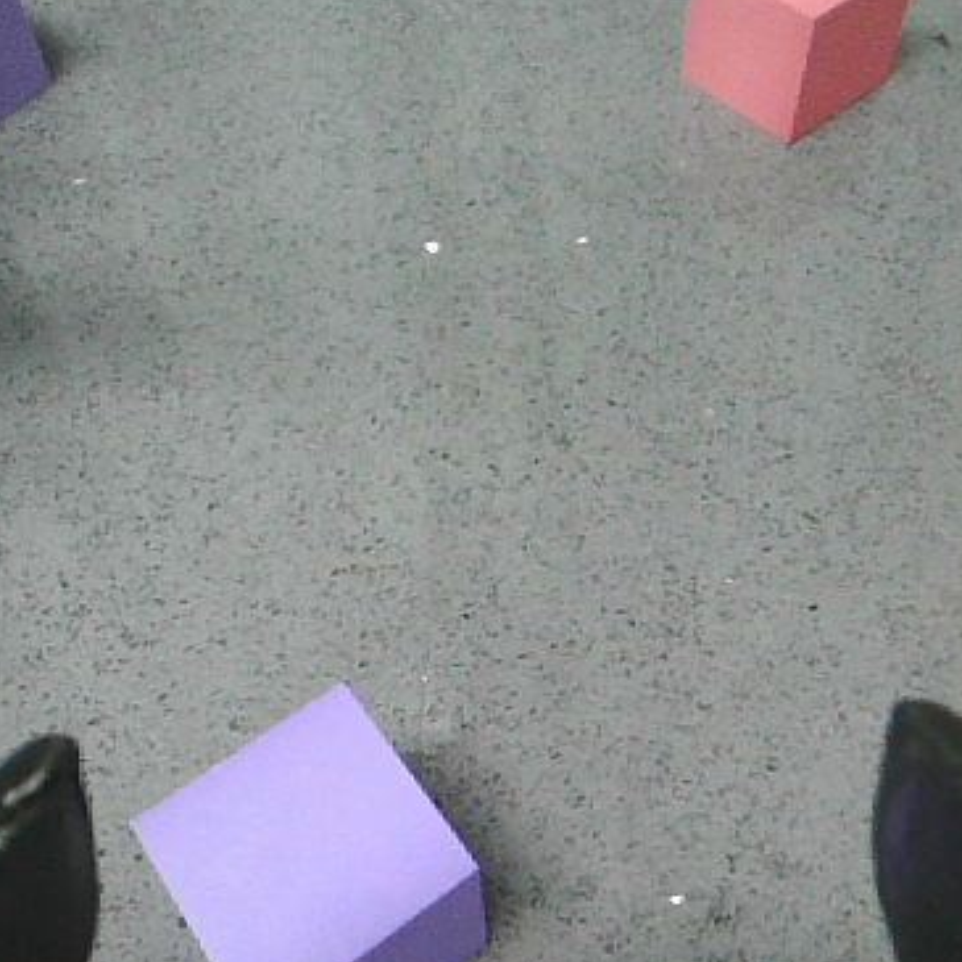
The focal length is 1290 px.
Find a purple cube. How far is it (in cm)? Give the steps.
Pixel: (325, 881)
Edges: (209, 959), (437, 807)
Apparent size = sqrt((437 - 209)^2 + (959 - 807)^2) = 274 px
Physical size: about 6.0 cm
Distance = focal length * physical size / apparent size = 1290 * 6.0 / 274 = 28.2 cm
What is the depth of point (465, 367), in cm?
46.5
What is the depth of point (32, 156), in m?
0.539
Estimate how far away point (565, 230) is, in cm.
50.4
